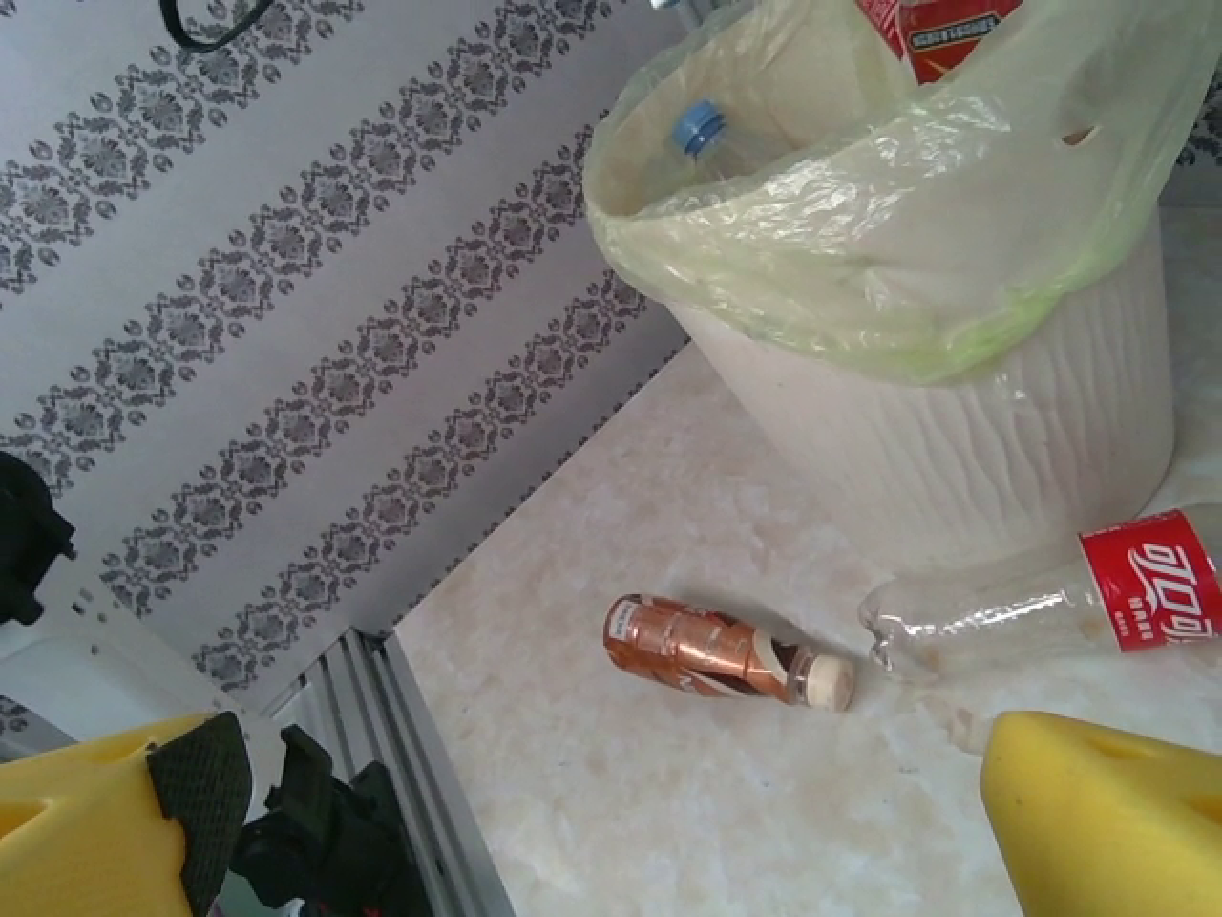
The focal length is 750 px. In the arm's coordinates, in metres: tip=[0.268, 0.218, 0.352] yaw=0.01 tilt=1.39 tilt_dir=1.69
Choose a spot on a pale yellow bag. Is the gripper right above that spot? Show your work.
Pale yellow bag: at (898, 211)
Spot straight below the gripper: below the picture
Gap right in the picture ≈ 0.083 m
Gap up in the picture ≈ 0.212 m
Picture right, in the arm's axes = (cos(yaw), sin(yaw)) = (cos(0.01), sin(0.01)) = (1.000, 0.010)
Picture up, in the arm's axes = (-sin(yaw), cos(yaw)) = (-0.010, 1.000)
Move = gap right × picture right + gap up × picture up = 0.083 × (1.000, 0.010) + 0.212 × (-0.010, 1.000) = (0.081, 0.213) m
Target = tip + move = (0.268, 0.218) + (0.081, 0.213) = (0.349, 0.431) m
Distance to move = √(0.081² + 0.213²) = 0.228 m
Lined up (within 0.02 m)? 0.228 ≥ 0.02, so no
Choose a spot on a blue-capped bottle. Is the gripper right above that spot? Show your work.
Blue-capped bottle: at (699, 128)
Spot straight below the gripper: below the picture
Gap right in the picture ≈ 0.029 m
Gap up in the picture ≈ 0.442 m
Picture right, in the arm's axes = (cos(yaw), sin(yaw)) = (cos(0.01), sin(0.01)) = (1.000, 0.010)
Picture up, in the arm's axes = (-sin(yaw), cos(yaw)) = (-0.010, 1.000)
Move = gap right × picture right + gap up × picture up = 0.029 × (1.000, 0.010) + 0.442 × (-0.010, 1.000) = (0.025, 0.442) m
Target = tip + move = (0.268, 0.218) + (0.025, 0.442) = (0.293, 0.660) m
Distance to move = √(0.025² + 0.442²) = 0.443 m
Lined up (within 0.02 m)? 0.443 ≥ 0.02, so no
